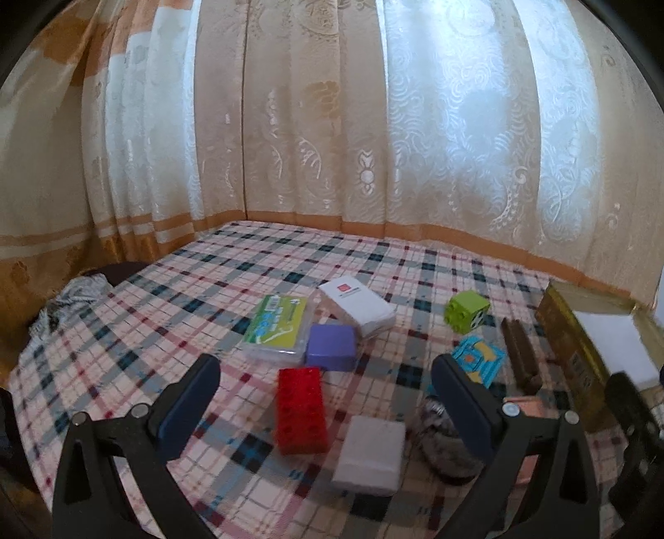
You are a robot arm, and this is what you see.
**Judging by depth only, is the spot at (113, 246) nearer to the viewer than the spot at (530, 182)? (yes/no)**
No.

**For this image, is the camera closer to the spot at (216, 468) or not, when compared with the spot at (168, 140)? (yes/no)**
Yes.

**For this image, determine the depth of the spot at (157, 212). Measure in millimetres.**
560 mm.

**What's the range from the camera to the spot at (213, 150) in millimetres?**
462 mm.

